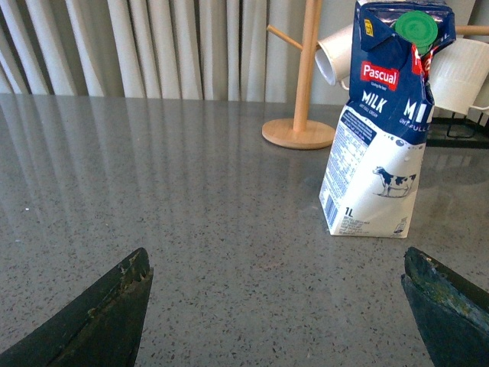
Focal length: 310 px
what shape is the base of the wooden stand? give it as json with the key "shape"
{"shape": "round"}
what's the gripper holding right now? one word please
nothing
How far is the green cap at (416, 28) from where the picture was taken? Roughly is fine.
0.21 metres
How far should you strafe to line up with the green cap at (416, 28)? Roughly is fine.
0.11 metres to the right
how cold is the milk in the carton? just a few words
can't tell from a photo
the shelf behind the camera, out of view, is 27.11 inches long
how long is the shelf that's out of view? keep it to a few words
27.11 inches
